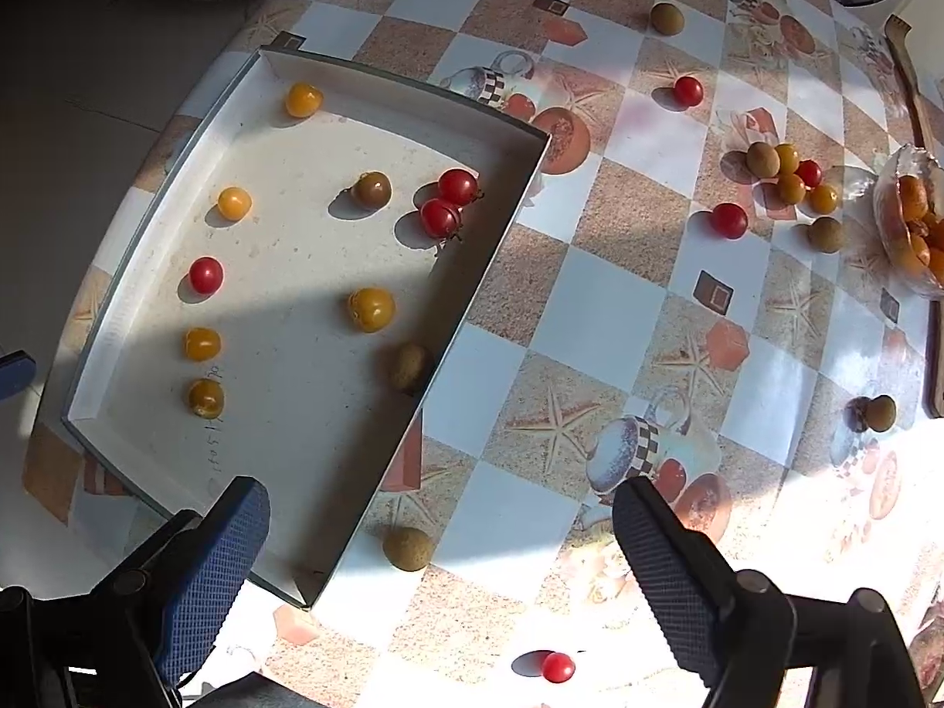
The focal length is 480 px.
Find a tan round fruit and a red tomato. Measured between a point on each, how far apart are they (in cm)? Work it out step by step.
Tan round fruit: at (405, 547), depth: about 23.3 cm
Red tomato: at (457, 184), depth: about 25.2 cm
Difference across the image: about 19.6 cm
Depth difference = 25.2 - 23.3 = 1.9 cm
Distance = sqrt(difference across the image^2 + depth difference^2) = sqrt(19.6^2 + 1.9^2) = 19.7 cm
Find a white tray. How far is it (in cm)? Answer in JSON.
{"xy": [316, 421], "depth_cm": 26.0}
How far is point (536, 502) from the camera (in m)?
0.249
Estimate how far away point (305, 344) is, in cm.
26.5
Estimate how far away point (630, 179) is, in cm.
26.5
